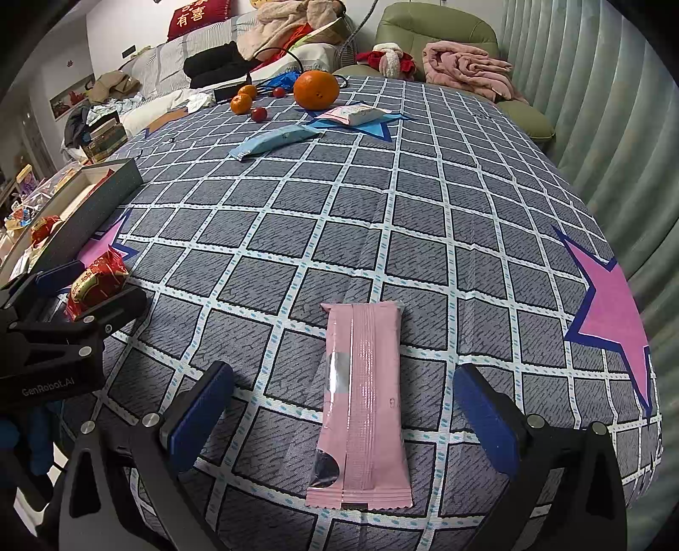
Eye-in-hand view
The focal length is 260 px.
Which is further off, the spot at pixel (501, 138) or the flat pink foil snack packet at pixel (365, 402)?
spot at pixel (501, 138)
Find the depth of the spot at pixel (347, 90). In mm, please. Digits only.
390
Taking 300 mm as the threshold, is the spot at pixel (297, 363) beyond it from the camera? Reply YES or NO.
NO
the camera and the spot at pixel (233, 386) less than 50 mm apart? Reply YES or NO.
NO
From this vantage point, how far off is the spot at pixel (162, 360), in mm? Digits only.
109
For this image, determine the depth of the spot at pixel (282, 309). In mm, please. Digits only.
128
